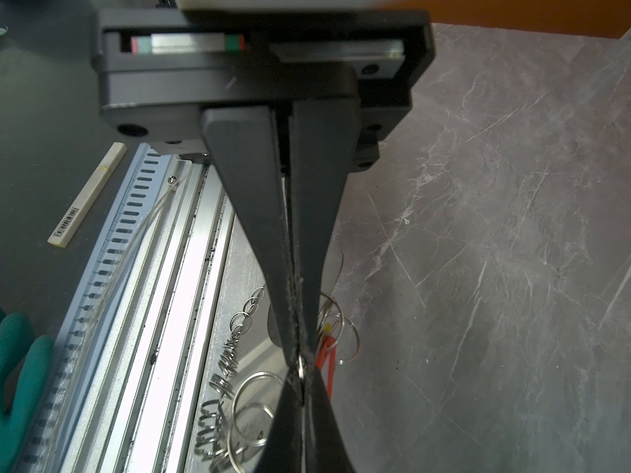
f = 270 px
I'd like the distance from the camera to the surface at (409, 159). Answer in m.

That's 0.349 meters.

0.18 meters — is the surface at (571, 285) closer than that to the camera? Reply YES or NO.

NO

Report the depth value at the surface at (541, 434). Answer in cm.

Maybe 23.9 centimeters.

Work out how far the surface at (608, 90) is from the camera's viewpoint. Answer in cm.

I'd say 44.0 centimeters.

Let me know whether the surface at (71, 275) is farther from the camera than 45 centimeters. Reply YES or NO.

NO

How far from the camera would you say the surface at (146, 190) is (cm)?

Depth: 29.9 centimeters.

